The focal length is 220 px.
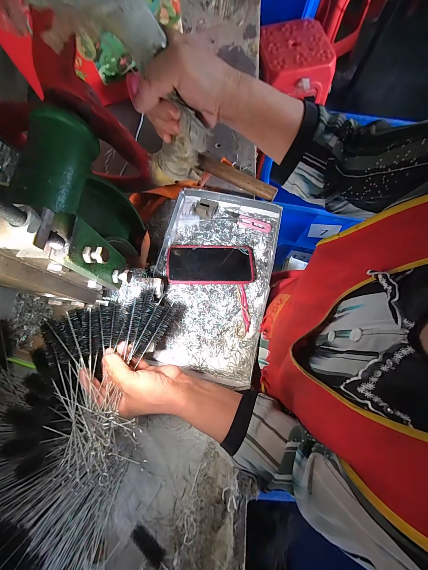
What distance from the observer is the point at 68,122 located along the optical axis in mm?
225

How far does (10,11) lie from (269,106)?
0.239m

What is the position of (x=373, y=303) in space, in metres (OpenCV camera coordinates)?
(0.147, 0.017, 0.204)

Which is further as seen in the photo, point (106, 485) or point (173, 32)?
point (106, 485)

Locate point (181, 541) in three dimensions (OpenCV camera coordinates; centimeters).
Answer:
(-4.8, 38.0, 32.4)

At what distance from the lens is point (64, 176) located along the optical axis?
0.710ft

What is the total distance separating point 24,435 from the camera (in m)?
0.286

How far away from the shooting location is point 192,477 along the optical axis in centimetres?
35.0

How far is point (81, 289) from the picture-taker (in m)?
0.254

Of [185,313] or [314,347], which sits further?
[185,313]

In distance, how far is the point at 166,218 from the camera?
0.479m

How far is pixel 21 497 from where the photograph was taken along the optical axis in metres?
0.280

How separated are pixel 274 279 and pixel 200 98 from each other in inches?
14.42

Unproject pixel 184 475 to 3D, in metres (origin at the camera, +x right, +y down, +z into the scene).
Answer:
(-0.047, 0.306, 0.354)

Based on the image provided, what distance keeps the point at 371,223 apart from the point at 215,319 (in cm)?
27.4

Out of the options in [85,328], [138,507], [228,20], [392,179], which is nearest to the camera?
[392,179]

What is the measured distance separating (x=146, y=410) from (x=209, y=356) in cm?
14.8

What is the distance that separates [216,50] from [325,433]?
88.8cm

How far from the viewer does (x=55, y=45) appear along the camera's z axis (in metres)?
0.192

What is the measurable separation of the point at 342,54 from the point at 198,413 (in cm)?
213.8

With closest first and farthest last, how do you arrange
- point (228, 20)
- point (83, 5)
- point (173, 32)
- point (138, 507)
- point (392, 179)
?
point (83, 5) < point (173, 32) < point (392, 179) < point (138, 507) < point (228, 20)

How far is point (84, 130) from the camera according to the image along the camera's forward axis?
0.776 ft

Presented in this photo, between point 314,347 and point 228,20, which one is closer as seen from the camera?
point 314,347
